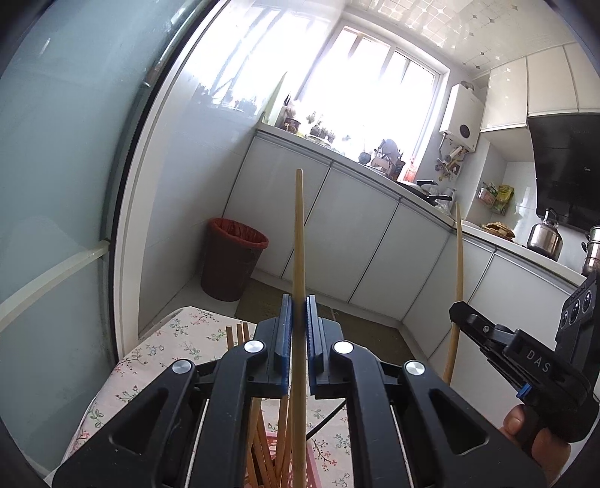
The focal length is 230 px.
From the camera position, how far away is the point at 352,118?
1.593 metres

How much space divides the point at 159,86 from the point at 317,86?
70.27 inches

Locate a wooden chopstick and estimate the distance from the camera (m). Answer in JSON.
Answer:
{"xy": [298, 240], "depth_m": 0.147}

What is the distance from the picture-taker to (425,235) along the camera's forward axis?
1158 mm

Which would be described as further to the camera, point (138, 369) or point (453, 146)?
point (453, 146)

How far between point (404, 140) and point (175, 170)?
177.3 cm

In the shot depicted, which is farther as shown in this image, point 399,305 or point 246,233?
point 399,305

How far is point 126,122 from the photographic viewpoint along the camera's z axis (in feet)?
0.519

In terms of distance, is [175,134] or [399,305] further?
[399,305]

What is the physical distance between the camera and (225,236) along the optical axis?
2.781 ft

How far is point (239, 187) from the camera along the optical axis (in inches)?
42.62

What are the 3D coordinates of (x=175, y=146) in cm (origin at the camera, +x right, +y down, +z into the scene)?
(-28.1, -22.3, 43.3)

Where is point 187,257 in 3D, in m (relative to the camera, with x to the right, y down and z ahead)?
(-0.442, 0.044, 0.834)

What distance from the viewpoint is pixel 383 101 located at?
1552 millimetres

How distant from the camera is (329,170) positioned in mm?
1064

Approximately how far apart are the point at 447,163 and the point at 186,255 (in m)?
1.888

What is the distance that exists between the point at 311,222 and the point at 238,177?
0.422 meters

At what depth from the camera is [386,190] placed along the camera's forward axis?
109.3 cm
